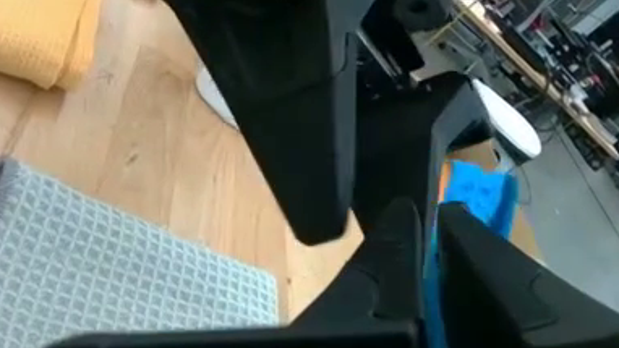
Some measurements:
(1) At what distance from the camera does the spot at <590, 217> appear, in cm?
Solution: Roughly 409.5 centimeters
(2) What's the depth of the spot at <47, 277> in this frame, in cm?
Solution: Roughly 25.4 centimeters
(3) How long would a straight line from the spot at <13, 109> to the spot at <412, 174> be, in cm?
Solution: Roughly 25.6 centimeters
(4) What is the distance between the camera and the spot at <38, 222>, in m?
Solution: Roughly 0.263 meters
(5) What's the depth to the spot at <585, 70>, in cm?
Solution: Roughly 310.0 centimeters
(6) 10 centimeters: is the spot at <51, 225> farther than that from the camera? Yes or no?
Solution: Yes
